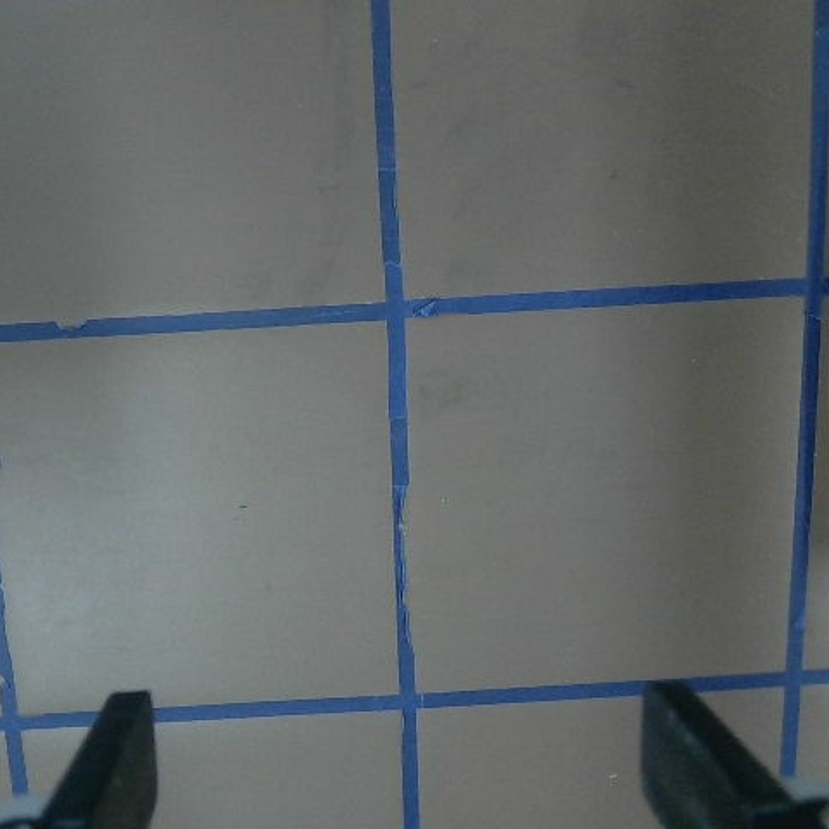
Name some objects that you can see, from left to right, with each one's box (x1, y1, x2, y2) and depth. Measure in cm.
1. blue tape: [19, 712, 98, 731], 49.3 cm
2. blue tape: [155, 694, 401, 722], 49.3 cm
3. blue tape: [370, 0, 420, 829], 45.1 cm
4. blue tape: [409, 278, 805, 318], 45.1 cm
5. blue tape: [421, 672, 784, 708], 49.1 cm

